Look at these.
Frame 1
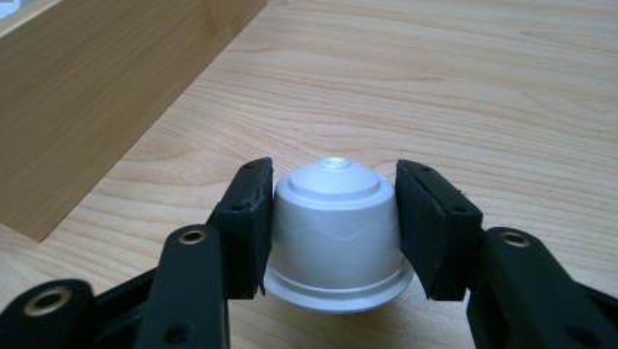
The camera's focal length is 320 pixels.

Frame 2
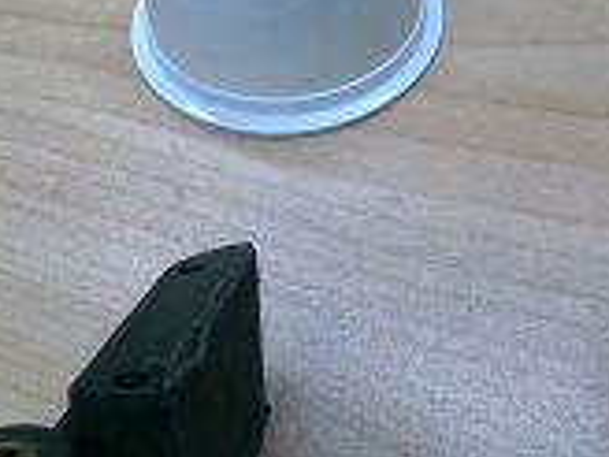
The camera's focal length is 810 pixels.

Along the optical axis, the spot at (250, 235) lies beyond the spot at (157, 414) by 0.061 m.
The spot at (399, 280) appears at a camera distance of 0.116 m.
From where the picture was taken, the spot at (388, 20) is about 0.128 m away.
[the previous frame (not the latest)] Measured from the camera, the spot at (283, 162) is 0.162 m away.
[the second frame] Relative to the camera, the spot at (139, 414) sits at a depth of 0.062 m.
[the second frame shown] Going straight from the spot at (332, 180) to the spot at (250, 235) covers 0.016 m.
